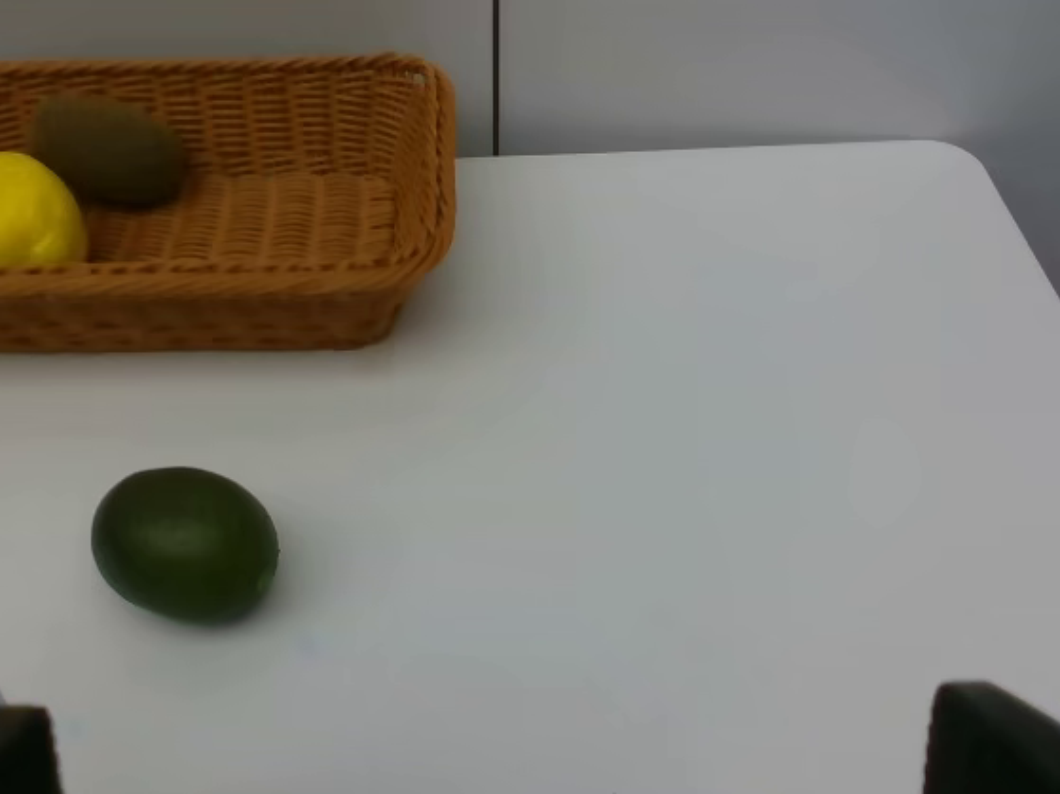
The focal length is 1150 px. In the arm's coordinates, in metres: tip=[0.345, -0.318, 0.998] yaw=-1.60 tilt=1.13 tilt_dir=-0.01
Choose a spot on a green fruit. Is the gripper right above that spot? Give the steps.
Green fruit: pixel (182, 539)
Where the gripper would land: below the picture
Gap right in the picture ≈ -0.104 m
Gap up in the picture ≈ 0.207 m
Picture right, in the arm's axes = (cos(yaw), sin(yaw)) = (cos(-1.60), sin(-1.60)) = (-0.029, -1.000)
Picture up, in the arm's axes = (-sin(yaw), cos(yaw)) = (1.000, -0.029)
Move = gap right · picture right + gap up · picture up = -0.104 · (-0.029, -1.000) + 0.207 · (1.000, -0.029) = (0.210, 0.098) m
New position = tip + move = (0.345, -0.318) + (0.210, 0.098) = (0.555, -0.220) m
Distance to move = √(0.210² + 0.098²) = 0.232 m
Lined up (within 0.02 m)? 0.232 ≥ 0.02, so no
